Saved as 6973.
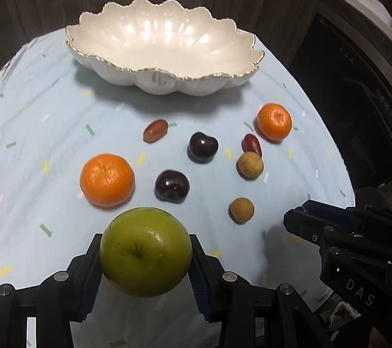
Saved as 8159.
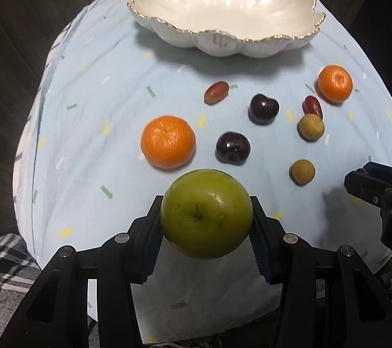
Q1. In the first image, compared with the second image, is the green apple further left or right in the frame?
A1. left

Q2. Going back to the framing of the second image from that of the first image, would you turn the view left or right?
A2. left

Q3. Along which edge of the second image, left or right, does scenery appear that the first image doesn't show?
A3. left

